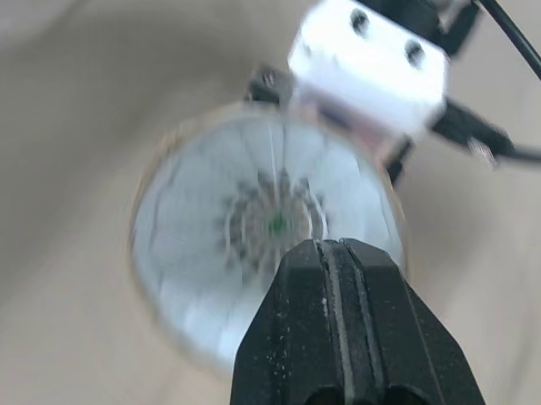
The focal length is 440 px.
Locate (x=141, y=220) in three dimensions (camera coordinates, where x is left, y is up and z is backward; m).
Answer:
(0.036, -0.005, -0.124)

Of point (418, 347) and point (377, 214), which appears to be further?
point (377, 214)

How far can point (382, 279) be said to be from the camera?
0.231 feet

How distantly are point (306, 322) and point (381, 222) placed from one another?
0.064m

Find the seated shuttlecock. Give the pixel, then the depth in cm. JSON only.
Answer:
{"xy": [271, 223], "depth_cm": 13.1}

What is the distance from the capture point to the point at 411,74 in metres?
0.126

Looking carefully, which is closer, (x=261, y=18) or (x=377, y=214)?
(x=377, y=214)

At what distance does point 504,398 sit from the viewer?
0.241 m

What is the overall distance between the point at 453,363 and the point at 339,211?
0.231 ft

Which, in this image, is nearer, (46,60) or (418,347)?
(418,347)

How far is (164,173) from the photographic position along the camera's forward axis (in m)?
0.126

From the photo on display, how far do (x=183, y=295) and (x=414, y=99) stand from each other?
0.280ft

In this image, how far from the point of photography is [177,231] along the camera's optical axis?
12.6 centimetres

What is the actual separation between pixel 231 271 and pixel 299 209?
0.027 metres

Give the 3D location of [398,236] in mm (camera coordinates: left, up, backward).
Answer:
(-36, -10, -120)

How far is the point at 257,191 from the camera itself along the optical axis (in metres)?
0.132

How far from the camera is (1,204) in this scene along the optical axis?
232 millimetres

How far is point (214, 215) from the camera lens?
0.422 ft
